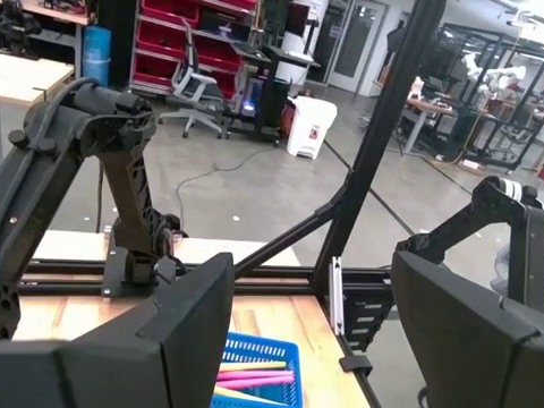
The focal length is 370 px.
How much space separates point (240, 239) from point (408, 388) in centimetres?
127.4

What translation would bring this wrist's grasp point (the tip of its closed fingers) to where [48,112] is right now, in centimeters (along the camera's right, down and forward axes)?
(-20.6, -9.8, 21.0)

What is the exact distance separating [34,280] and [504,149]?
565.3 centimetres

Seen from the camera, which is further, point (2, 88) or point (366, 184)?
point (2, 88)

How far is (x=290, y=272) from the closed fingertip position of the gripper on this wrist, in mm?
715

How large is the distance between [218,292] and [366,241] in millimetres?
2856

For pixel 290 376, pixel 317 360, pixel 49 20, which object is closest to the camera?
pixel 290 376

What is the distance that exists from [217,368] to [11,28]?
2.29m

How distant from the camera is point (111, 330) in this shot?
0.202ft

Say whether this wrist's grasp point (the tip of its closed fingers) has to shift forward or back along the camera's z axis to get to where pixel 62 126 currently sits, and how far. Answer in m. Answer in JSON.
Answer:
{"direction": "forward", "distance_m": 0.210}

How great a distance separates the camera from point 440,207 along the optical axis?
3810 mm

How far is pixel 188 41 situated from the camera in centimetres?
357.0

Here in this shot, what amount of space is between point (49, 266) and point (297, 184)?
9.377 feet

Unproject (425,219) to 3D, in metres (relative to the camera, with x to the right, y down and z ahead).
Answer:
(1.464, 0.147, 3.444)

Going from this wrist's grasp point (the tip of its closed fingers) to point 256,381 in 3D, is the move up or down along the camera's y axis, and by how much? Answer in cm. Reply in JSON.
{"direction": "down", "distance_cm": 23.9}

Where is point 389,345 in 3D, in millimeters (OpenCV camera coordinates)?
(625, 751, 1919)

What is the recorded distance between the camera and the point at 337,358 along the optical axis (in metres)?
0.66

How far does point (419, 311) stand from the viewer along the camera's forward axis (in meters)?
0.09

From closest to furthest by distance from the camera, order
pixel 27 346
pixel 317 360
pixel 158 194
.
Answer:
pixel 27 346 → pixel 317 360 → pixel 158 194

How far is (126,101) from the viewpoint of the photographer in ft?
1.28

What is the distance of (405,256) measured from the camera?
100 millimetres

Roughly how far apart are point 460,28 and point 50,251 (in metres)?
5.73

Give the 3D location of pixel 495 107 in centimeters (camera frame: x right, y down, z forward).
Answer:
(304.2, -131.5, 486.7)

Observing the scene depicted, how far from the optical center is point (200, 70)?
374.0 centimetres

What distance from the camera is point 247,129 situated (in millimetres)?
4182

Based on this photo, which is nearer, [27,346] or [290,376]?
[27,346]

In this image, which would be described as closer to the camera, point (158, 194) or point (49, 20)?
point (158, 194)
